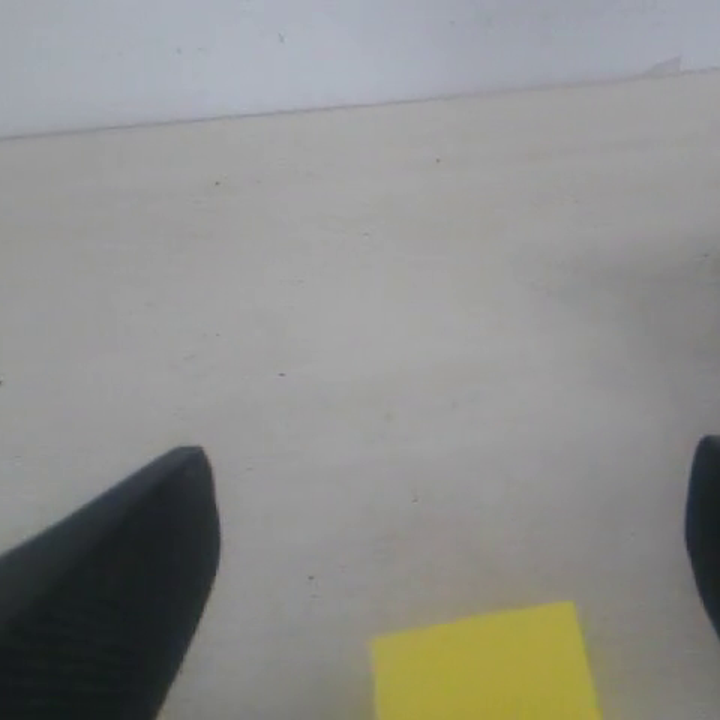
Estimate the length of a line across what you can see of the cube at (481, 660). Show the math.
Real span ≈ 6.0 cm
Endpoints: (372, 660), (587, 660)
Apparent span = 587 - 372 = 215 px
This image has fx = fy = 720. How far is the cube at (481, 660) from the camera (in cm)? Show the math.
Distance from the camera = focal length × real span / apparent span = 720 × 6.0 / 215 = 20.1 cm
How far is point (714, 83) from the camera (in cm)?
44.5
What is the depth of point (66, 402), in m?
0.32
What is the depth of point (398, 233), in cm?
37.4
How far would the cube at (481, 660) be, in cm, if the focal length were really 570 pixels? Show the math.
Distance from the camera = focal length × real span / apparent span = 570 × 6.0 / 215 = 15.9 cm
